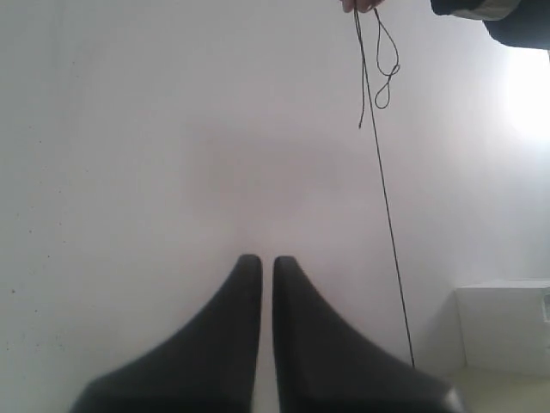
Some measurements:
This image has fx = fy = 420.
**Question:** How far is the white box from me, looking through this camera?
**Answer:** 47 inches

